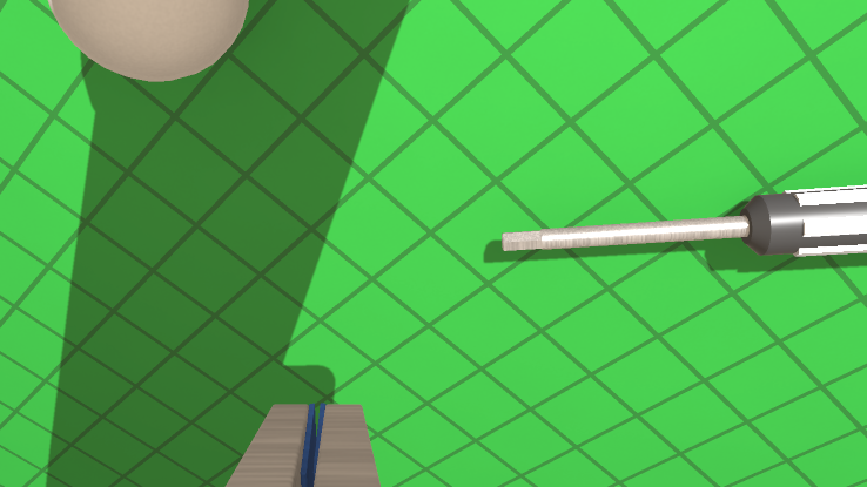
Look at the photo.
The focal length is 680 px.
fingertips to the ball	83mm
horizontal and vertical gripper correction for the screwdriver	right 102mm; up 21mm
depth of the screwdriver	162mm
